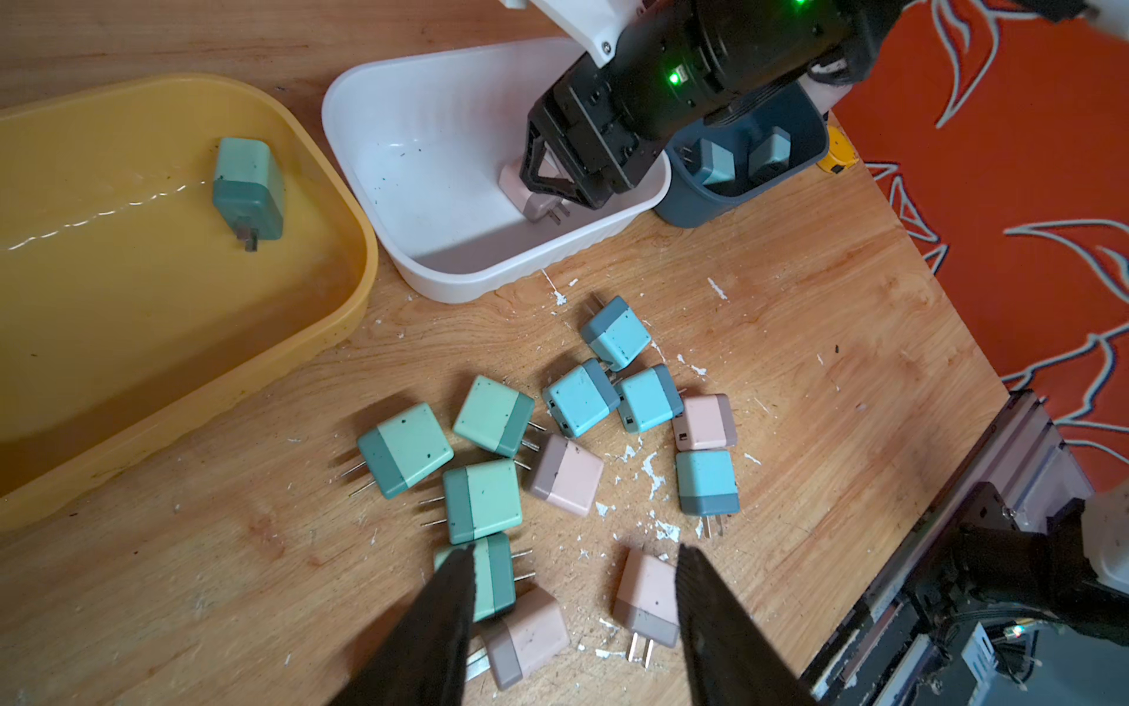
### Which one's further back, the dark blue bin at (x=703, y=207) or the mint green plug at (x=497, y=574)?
dark blue bin

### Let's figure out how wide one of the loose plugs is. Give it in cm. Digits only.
5.0

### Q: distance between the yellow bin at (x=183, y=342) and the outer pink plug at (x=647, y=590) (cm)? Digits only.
33.0

